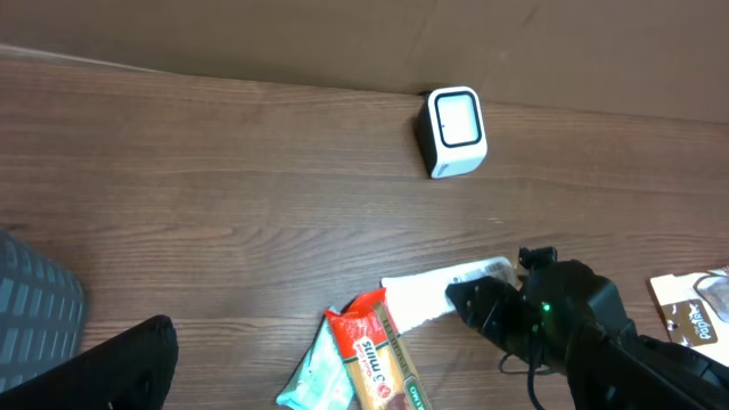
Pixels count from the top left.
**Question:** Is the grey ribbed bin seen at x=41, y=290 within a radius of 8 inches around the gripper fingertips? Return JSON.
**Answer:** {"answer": false}

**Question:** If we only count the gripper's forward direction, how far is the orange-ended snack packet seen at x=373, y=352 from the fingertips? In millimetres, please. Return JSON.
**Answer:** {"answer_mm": 258}

